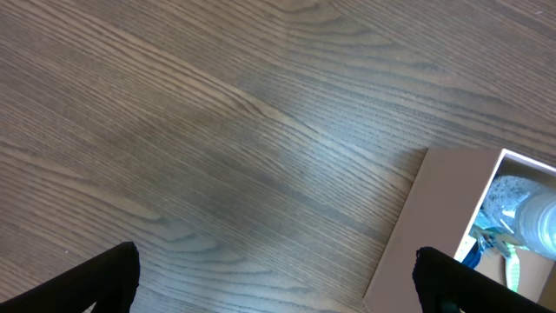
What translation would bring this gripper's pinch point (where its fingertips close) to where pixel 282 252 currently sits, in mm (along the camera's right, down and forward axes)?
(5, 71, 215)

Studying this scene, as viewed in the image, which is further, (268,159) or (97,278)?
(268,159)

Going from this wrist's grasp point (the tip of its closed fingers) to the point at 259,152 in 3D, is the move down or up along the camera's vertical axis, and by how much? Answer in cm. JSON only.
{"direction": "up", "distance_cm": 3.9}

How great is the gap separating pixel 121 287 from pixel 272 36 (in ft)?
0.911

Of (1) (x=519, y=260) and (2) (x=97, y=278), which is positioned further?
(1) (x=519, y=260)

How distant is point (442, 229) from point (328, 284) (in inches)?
5.55

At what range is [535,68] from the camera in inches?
12.11

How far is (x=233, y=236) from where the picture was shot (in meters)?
0.309

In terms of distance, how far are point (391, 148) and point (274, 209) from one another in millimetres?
145

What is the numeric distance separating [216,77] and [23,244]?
0.279 metres

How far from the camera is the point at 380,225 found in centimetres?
31.1

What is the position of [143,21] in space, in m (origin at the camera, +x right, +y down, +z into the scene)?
(-0.145, -0.145, 0.298)

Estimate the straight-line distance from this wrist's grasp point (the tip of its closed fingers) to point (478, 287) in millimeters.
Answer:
56

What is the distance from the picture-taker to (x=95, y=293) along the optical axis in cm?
7.4

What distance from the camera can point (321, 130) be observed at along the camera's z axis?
0.306 meters

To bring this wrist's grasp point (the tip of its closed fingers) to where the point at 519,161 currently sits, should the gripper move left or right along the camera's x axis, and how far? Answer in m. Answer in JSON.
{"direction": "right", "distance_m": 0.183}

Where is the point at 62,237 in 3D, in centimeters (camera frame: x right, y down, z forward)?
(-23.7, 8.8, 30.6)

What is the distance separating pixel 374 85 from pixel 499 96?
5.53 inches

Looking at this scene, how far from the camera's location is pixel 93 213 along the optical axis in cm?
30.5

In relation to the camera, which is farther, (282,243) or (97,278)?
(282,243)

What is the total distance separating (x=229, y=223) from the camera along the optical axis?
308 millimetres

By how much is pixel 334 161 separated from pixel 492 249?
0.203 m

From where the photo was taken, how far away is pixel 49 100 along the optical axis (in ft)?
0.983

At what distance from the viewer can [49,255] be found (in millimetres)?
306

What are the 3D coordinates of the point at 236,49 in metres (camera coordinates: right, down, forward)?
(-0.046, -0.116, 0.301)
